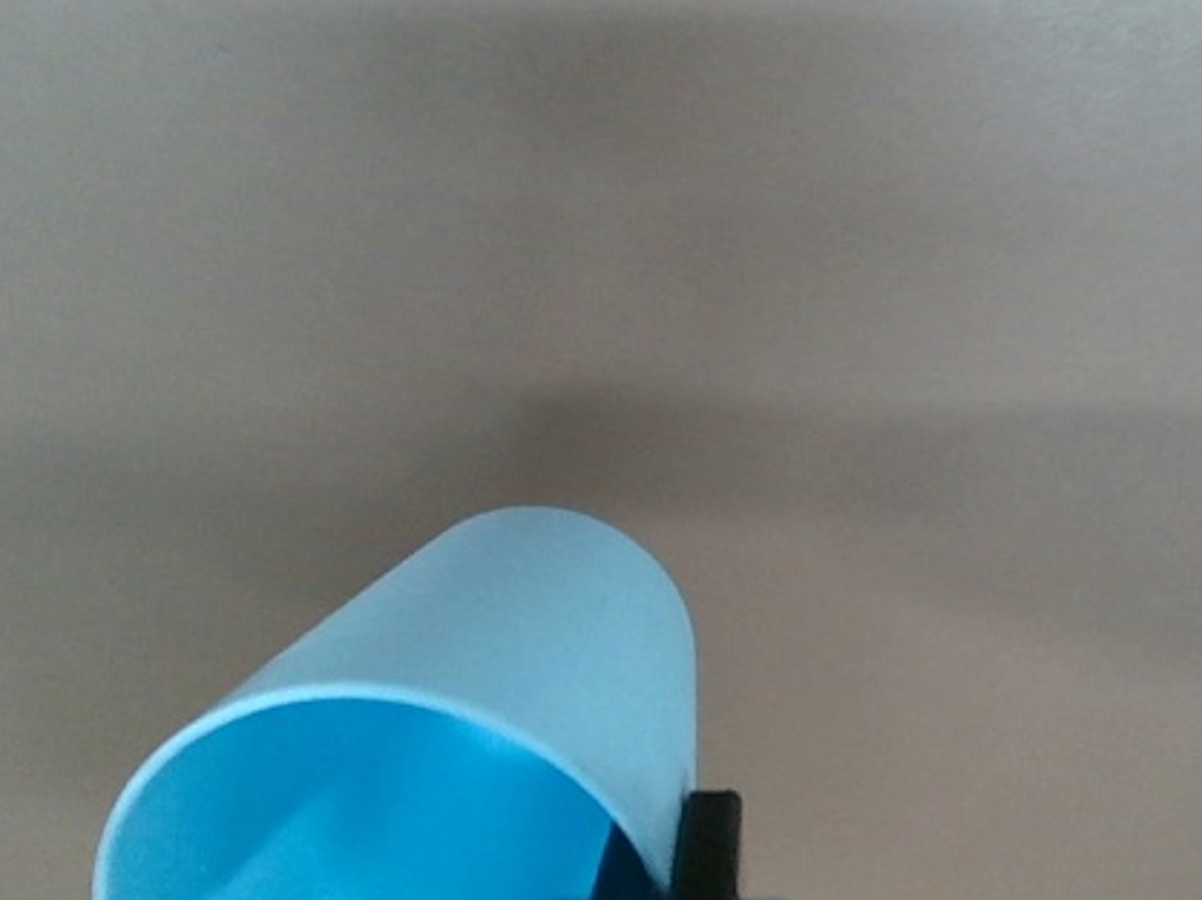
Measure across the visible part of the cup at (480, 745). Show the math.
True size ≈ 8.5 cm
Opposite edges: (96, 872), (695, 675)
Size in the image = sqrt((695 - 96)^2 + (872 - 675)^2) = 631 px
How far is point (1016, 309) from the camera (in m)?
0.283
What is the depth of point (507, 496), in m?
0.321
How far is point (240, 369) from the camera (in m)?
0.315
